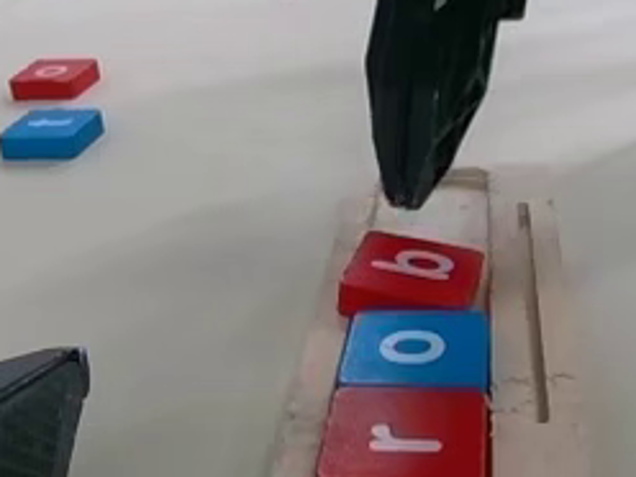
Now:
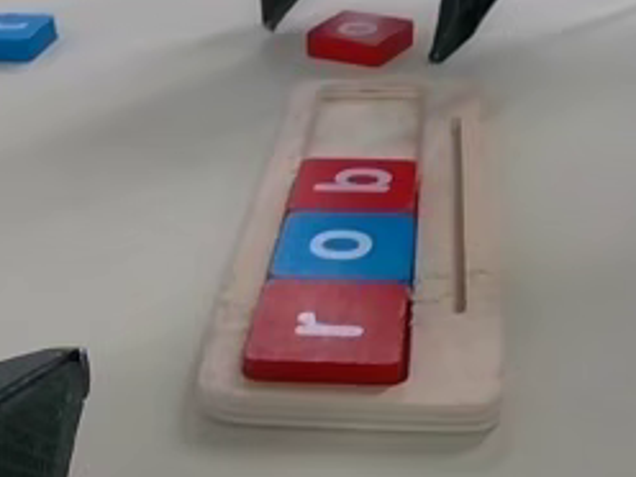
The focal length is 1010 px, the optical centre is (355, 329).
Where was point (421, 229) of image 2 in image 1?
[495, 328]
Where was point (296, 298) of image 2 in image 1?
[368, 409]
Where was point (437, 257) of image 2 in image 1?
[514, 357]
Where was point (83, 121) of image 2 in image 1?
[135, 215]
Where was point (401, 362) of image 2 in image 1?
out of view
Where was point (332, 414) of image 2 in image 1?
out of view
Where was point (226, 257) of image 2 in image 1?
[289, 360]
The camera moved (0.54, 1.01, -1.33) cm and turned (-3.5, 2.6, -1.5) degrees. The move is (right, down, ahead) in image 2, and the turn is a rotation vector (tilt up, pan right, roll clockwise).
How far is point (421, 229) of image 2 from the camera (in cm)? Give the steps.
Match in image 1: (495, 328)
Lens distortion: small
Corrected for the turn = (495, 328) rotated by (3.5, -2.6, 1.5) degrees = (450, 269)
Disparity in y = 269 − 229 = 40 px
Pixels from centre = 269 − 329 = -60 px
Depth = (focal length × move down − pixels from centre × move ahead) ÷ disparity = (1010 × 1.01 − (-60) × (-1.33)) ÷ 40 = (1020.1 − 79.8) ÷ 40 = 940.3 ÷ 40 = 23.5 cm
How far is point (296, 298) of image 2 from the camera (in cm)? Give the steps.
Match in image 1: (368, 409)
Lens distortion: small
Corrected for the turn = (368, 409) rotated by (3.5, -2.6, 1.5) degrees = (321, 347)
Disparity in y = 347 − 298 = 49 px
Pixels from centre = 347 − 329 = 18 px
Depth = (focal length × move down − pixels from centre × move ahead) ÷ disparity = (1010 × 1.01 − 18 × (-1.33)) ÷ 49 = (1020.1 − (-23.94)) ÷ 49 = 1044.04 ÷ 49 = 21.3 cm
